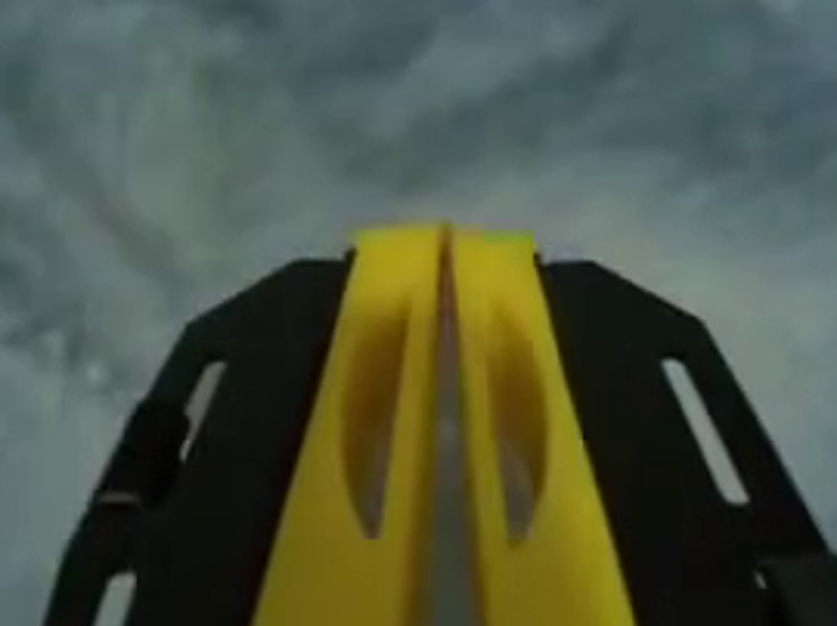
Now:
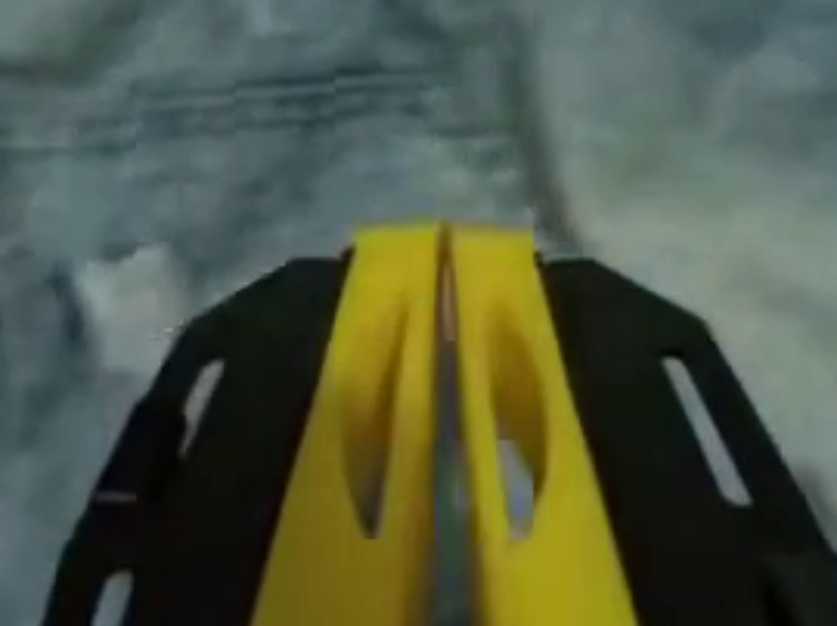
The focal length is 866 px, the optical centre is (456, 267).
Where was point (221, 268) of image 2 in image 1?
out of view
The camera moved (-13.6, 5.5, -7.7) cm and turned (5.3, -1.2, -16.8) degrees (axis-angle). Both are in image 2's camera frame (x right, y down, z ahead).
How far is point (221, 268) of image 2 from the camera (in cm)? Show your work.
In image 1: out of view, so can't triangulate
Depth by eye ≈ 29.1 cm
